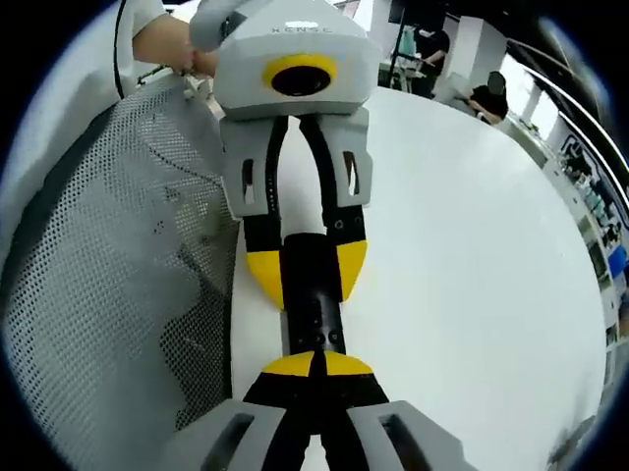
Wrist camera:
[INFO] deeper object, point [380, 193] vs the remote at [313, 319]: point [380, 193]
[INFO] lens-to-point [427, 327] distance: 15.0 cm
[INFO] point [255, 100] or point [370, 109] in front: point [255, 100]
[INFO] distance the remote at [313, 319] to point [328, 318]: 1.1 cm
[INFO] distance camera to point [346, 280]: 14.6 cm
[INFO] depth of point [328, 318]: 14.3 cm
